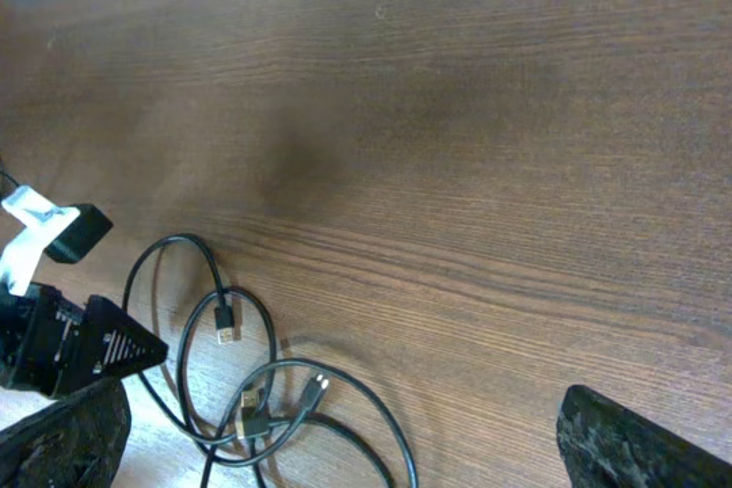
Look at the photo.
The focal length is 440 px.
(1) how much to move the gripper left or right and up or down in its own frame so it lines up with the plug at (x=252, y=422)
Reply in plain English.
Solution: The gripper should go 7.7 cm left and 20.3 cm down.
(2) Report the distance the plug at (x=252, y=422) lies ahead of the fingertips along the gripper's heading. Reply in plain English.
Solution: Around 18.7 cm forward.
